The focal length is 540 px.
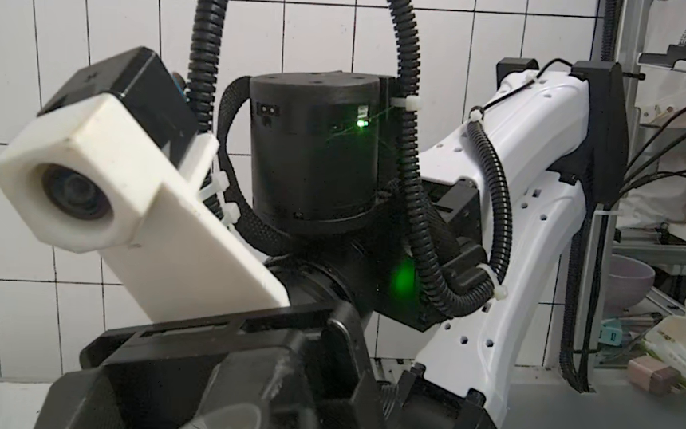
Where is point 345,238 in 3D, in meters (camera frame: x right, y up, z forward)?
(0.001, -0.009, 0.230)

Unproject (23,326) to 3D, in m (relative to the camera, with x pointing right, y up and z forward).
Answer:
(-0.425, -0.139, 0.688)

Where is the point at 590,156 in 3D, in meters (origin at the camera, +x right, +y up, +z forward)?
(0.196, 0.045, 0.447)

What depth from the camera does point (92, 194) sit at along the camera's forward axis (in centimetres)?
13.0

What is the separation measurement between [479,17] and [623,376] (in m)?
0.473

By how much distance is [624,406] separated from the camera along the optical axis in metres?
0.683

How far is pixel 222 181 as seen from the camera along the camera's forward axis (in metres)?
0.163

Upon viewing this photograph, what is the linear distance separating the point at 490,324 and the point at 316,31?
379 mm

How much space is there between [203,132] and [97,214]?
1.46 inches

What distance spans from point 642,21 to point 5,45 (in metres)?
0.741

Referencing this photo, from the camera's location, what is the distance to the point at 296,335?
14.6 centimetres

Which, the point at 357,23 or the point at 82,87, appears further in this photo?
the point at 357,23

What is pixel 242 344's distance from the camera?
151 mm

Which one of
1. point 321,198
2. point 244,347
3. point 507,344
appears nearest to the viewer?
point 244,347

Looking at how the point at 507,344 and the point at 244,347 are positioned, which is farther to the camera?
the point at 507,344

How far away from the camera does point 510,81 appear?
1.444ft

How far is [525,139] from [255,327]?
10.70 inches

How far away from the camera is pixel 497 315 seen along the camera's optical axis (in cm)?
41.6

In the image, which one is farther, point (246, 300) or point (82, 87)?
point (246, 300)

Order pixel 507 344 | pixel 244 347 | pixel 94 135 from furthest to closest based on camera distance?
pixel 507 344, pixel 244 347, pixel 94 135

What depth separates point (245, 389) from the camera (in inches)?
4.62

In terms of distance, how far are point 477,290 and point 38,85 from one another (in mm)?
573

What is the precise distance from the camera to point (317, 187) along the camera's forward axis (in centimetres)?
21.4
